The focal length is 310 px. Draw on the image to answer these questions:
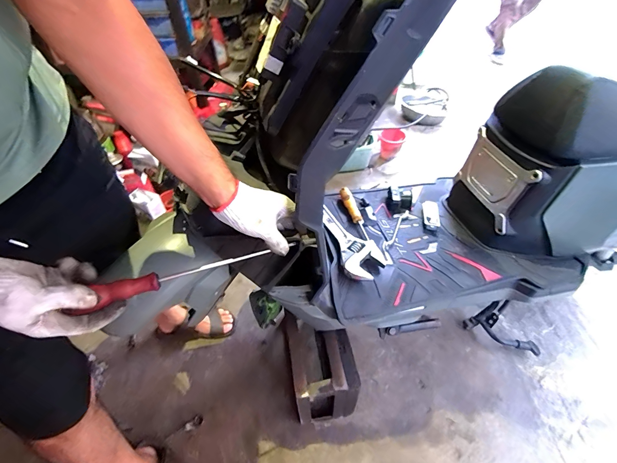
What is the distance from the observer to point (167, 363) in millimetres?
1067

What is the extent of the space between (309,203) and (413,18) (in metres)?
0.228

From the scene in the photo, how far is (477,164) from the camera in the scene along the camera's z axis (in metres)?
0.811

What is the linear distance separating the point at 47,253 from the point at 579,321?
1.662m

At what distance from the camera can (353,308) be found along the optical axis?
664 millimetres

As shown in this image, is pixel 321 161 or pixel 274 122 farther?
pixel 274 122

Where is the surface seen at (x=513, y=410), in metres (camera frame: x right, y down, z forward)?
(0.617, 0.539, 0.947)

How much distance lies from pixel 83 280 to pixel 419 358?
100.7cm

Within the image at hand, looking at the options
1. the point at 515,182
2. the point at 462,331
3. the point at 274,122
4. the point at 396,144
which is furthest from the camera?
the point at 396,144

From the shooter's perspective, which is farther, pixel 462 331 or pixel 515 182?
pixel 462 331

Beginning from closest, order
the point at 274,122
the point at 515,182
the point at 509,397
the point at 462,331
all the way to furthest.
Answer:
the point at 274,122
the point at 515,182
the point at 509,397
the point at 462,331

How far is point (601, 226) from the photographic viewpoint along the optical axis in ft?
2.485

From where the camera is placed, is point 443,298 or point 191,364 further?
point 191,364

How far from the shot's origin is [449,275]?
74.6 centimetres

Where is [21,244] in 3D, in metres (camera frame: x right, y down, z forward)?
(-0.394, 0.018, 0.431)

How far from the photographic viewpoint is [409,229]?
843mm

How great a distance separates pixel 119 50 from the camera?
0.300 m

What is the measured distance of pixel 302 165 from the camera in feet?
1.214

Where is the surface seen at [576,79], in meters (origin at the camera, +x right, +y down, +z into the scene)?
(0.524, -0.298, 0.615)

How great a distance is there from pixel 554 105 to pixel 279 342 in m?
0.998

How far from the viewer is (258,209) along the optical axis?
421 millimetres

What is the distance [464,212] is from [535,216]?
0.640 ft

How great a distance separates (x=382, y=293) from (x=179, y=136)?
1.705 ft
